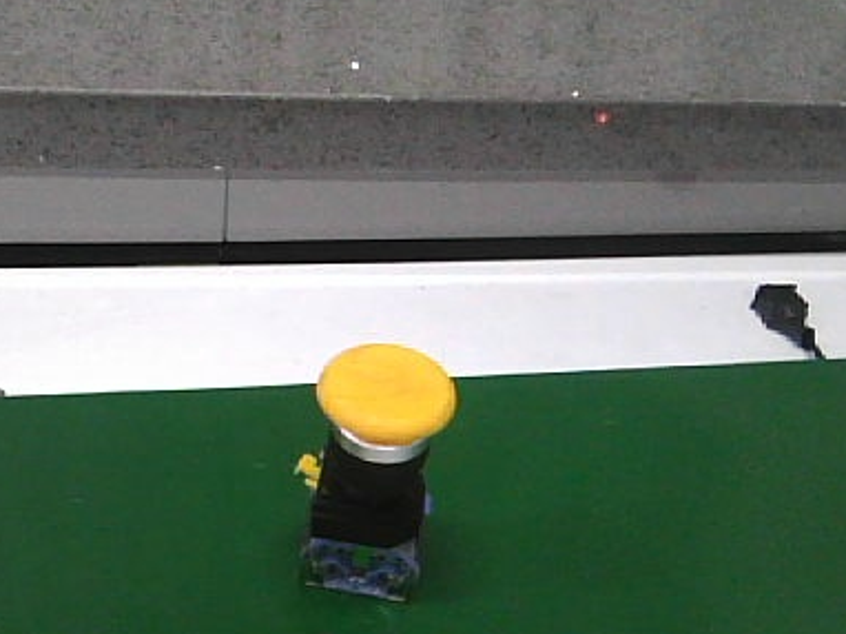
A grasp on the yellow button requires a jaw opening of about 37 mm.
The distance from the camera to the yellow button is 288 mm.
